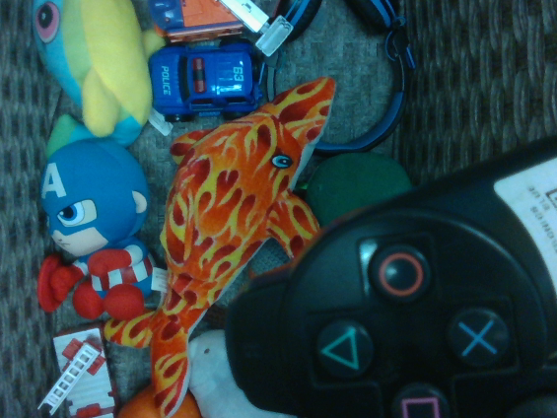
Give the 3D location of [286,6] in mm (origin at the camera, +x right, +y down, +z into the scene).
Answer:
(5, -131, 384)

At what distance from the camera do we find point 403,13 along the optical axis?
408 mm

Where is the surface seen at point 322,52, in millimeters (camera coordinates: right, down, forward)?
(31, -108, 413)

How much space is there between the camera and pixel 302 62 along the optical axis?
1.352ft

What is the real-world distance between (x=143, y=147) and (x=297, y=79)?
0.389 feet

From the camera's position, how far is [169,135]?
0.42 meters

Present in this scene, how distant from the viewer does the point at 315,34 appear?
411 millimetres

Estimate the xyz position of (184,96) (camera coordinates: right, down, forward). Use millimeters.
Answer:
(-59, -72, 377)

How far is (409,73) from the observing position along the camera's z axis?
403 mm

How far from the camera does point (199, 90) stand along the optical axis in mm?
372

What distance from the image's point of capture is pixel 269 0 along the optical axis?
0.41 metres

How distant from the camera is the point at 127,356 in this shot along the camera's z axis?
440 mm

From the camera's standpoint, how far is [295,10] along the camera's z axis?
38.2 cm
